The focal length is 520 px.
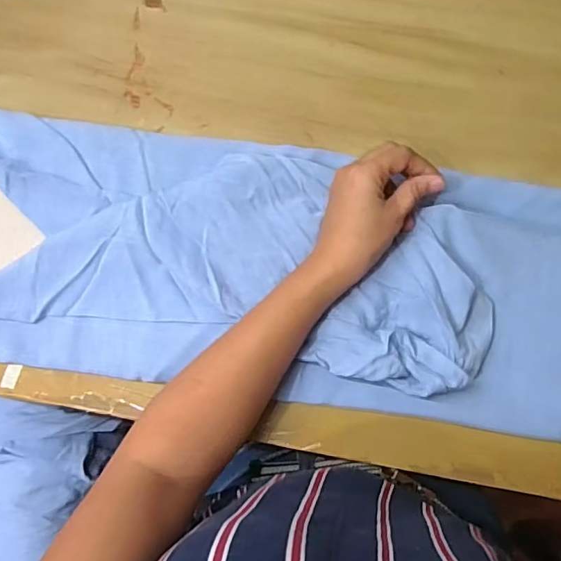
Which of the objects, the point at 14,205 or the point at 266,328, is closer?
the point at 266,328

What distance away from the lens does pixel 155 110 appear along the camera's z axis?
0.473 m

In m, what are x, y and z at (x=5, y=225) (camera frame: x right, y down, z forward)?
(-0.226, -0.040, 0.447)

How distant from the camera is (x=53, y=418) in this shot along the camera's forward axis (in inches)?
20.08

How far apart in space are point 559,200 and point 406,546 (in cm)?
29.9

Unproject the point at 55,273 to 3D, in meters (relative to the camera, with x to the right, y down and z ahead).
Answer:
(-0.182, -0.001, 0.433)

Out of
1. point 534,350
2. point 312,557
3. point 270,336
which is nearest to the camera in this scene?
point 312,557

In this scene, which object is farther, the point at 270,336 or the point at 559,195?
the point at 559,195

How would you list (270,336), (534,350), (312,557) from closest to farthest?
1. (312,557)
2. (270,336)
3. (534,350)

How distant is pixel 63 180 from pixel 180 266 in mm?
131

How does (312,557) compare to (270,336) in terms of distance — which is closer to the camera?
(312,557)

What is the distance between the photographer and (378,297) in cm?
40.6

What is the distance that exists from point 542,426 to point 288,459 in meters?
0.224

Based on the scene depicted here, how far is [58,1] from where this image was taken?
0.493 metres

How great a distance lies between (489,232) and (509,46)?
15.6 centimetres

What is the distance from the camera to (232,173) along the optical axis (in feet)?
1.391

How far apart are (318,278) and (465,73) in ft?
0.728

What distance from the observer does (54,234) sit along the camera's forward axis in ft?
1.432

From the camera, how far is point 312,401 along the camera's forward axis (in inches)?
16.12

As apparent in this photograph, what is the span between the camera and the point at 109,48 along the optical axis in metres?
0.482

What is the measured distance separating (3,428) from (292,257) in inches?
13.06

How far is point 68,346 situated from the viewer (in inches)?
16.97

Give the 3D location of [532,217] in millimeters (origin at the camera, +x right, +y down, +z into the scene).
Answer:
(198, -44, 427)
